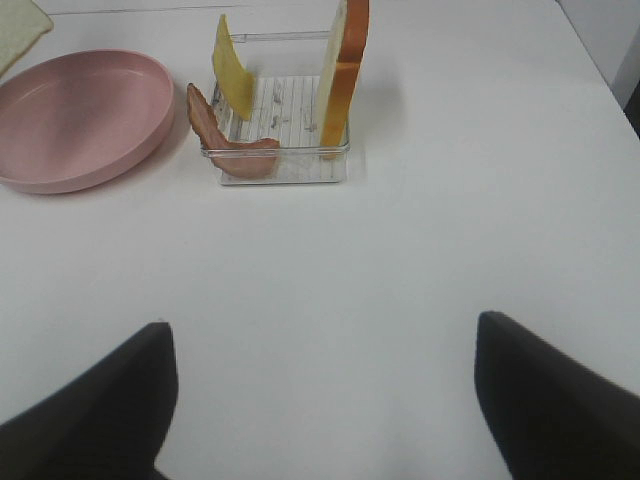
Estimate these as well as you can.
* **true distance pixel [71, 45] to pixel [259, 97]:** 10.9 inches
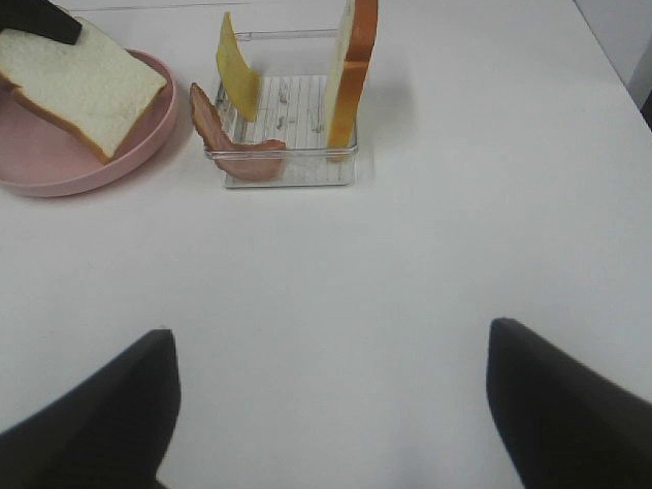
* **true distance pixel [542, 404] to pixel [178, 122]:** 20.0 inches
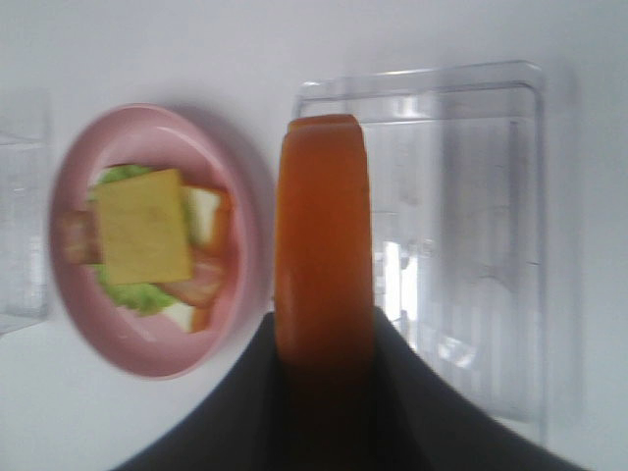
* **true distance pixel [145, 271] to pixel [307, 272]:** 11.8 inches
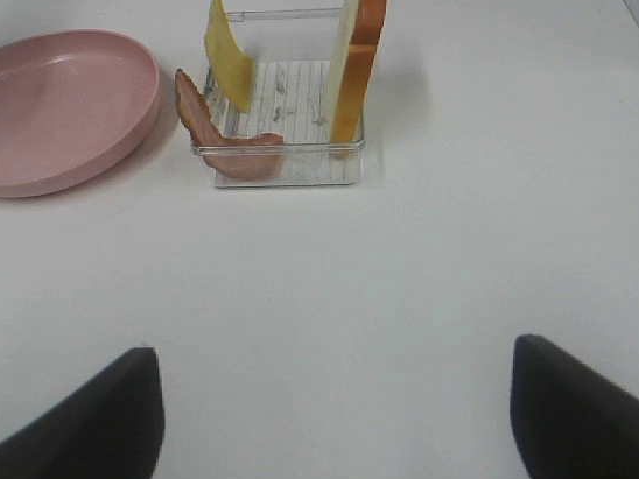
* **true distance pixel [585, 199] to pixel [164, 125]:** 14.3 inches
